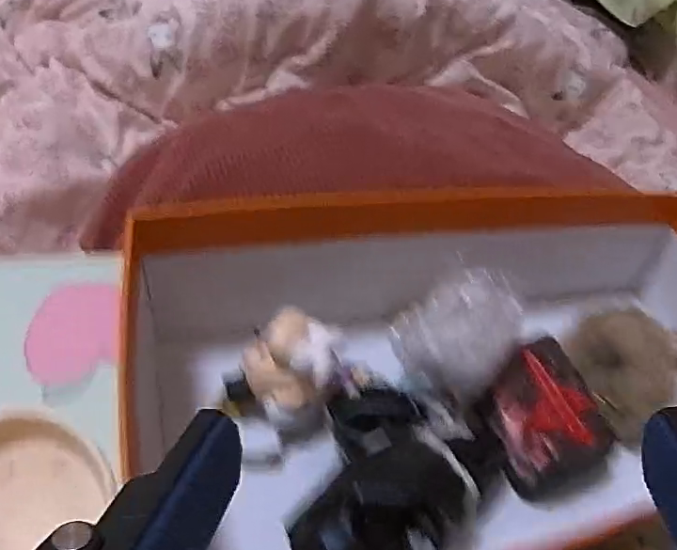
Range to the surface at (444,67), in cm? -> Looks like 57.8cm.
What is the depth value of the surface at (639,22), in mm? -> Depth: 904mm.
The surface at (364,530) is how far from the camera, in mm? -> Roughly 142mm from the viewpoint.
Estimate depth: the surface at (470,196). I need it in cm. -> 20.8cm from the camera.
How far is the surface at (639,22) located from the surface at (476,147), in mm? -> My estimate is 852mm.
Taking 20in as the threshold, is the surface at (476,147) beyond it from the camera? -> no
